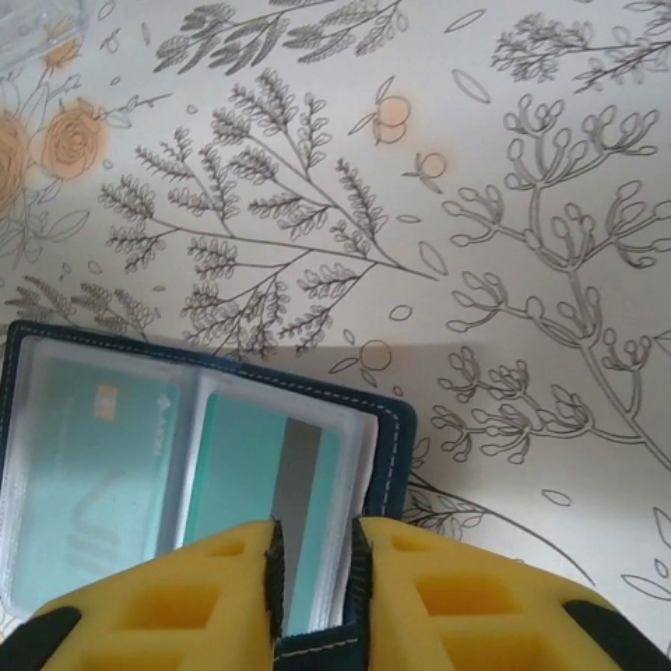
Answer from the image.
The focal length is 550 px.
[request] Compute the distance along the gripper's forward axis from the finger tips to the teal credit card seen at (101, 432). (in inches) Return JSON.
[reply] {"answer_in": 3.0}
[request] How much more must the gripper move forward for its fingers to be level with the card holder seen at (134, 448) (inches)? Return JSON.
[reply] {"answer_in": 2.7}
[request] Is the arm lined up on the teal credit card seen at (101, 432), give or take 1 inch? Return JSON.
[reply] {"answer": false}
[request] Sideways move to line up with the card holder seen at (134, 448), please. (in inches) Return JSON. Positive means right.
[reply] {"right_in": -2.2}
